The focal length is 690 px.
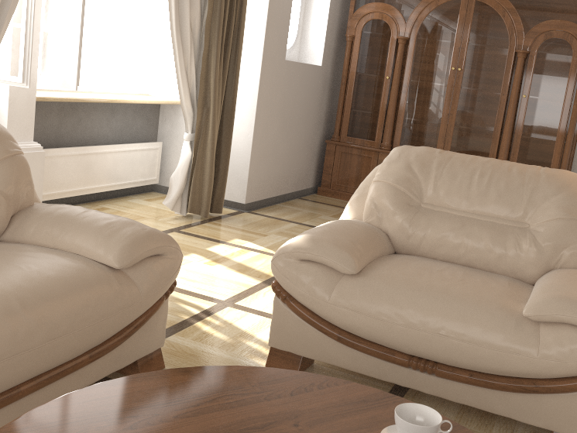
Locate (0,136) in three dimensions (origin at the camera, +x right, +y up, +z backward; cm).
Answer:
(-103, 29, -251)

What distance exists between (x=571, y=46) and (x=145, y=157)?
145 inches

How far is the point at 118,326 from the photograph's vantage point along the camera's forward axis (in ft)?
7.42

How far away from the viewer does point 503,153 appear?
6.01 m

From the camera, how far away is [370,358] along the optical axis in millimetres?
2573

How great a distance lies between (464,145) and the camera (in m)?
6.19

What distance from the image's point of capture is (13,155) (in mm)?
2519

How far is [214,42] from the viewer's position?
4805 mm

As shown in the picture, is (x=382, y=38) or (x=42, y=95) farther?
(x=382, y=38)

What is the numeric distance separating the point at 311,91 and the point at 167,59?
137 centimetres

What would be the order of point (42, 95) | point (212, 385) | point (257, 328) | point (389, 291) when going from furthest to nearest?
point (42, 95) > point (257, 328) > point (389, 291) > point (212, 385)

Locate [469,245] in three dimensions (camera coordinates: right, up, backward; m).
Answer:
(0.76, -0.12, -2.83)

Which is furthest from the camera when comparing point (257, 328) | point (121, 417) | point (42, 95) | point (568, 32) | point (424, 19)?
point (424, 19)

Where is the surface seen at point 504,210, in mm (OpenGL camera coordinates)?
(913, 26, -2862)

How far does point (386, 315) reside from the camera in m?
2.47

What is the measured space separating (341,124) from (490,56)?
1534 millimetres

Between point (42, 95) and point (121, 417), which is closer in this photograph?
point (121, 417)

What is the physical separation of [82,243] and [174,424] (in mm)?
1027

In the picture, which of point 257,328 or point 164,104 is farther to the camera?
point 164,104

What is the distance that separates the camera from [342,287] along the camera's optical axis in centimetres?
256

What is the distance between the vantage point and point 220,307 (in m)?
3.35

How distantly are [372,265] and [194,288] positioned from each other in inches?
48.5

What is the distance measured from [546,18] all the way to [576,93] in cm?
69
